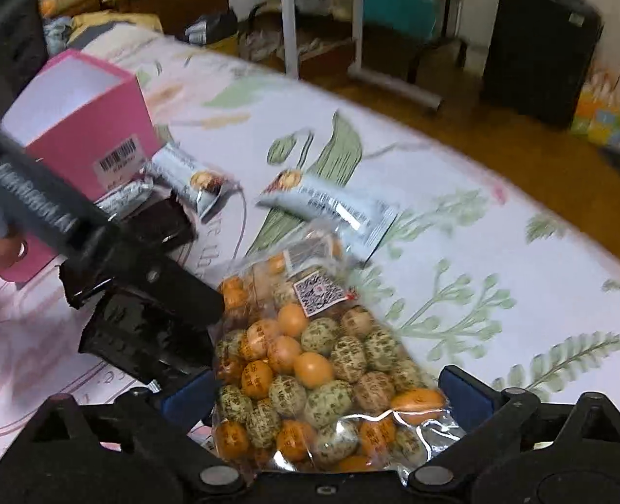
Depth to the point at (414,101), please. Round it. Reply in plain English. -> I'd say 120 centimetres.
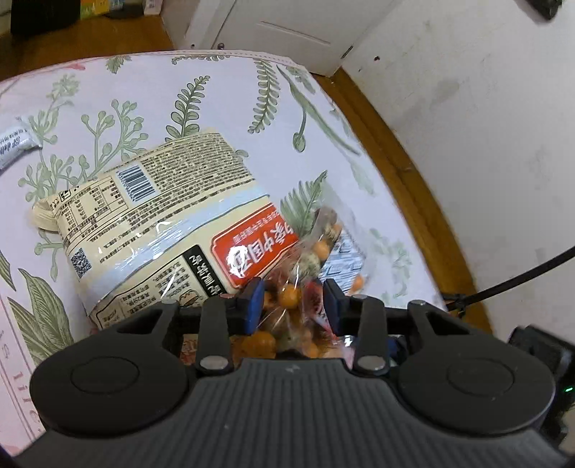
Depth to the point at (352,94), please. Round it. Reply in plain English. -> I'd say 153 centimetres.
